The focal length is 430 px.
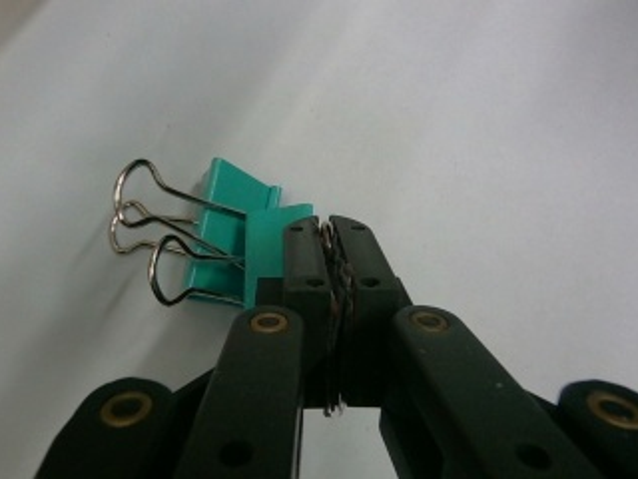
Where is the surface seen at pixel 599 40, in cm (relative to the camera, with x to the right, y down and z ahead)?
(11.6, -8.3, 18.9)

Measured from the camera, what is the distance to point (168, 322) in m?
0.137

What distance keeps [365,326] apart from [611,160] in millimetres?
149

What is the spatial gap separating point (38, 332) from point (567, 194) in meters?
0.192

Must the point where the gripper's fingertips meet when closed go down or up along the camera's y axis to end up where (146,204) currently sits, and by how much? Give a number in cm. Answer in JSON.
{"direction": "up", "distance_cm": 2.0}

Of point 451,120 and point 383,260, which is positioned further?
point 451,120

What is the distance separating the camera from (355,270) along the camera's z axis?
8.8 centimetres

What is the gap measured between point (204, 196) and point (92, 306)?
52mm

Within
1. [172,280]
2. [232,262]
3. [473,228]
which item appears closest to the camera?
[232,262]

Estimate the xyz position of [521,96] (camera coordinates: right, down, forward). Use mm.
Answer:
(79, -56, 177)

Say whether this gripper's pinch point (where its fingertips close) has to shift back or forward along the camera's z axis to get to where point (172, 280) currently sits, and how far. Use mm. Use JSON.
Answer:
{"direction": "forward", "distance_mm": 26}

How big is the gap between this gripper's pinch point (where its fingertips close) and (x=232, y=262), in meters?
0.025

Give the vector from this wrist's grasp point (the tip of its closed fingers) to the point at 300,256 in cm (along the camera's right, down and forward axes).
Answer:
(-0.4, -0.4, -2.1)

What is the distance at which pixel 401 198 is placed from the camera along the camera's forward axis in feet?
0.523

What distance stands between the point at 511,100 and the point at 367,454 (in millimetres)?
141

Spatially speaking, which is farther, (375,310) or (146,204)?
(146,204)

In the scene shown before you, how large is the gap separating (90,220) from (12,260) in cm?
2.7

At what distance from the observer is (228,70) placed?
15.9 cm

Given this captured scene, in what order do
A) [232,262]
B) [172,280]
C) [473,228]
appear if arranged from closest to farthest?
[232,262] → [172,280] → [473,228]

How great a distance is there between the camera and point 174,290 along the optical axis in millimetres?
140

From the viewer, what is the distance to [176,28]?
0.160 m

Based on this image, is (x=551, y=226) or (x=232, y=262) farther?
(x=551, y=226)

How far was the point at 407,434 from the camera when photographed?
0.072 metres

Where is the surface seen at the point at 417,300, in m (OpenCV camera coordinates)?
(0.034, 0.021, 0.152)

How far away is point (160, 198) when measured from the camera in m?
0.145

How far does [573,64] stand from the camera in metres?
0.184

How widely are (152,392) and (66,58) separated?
0.144 meters
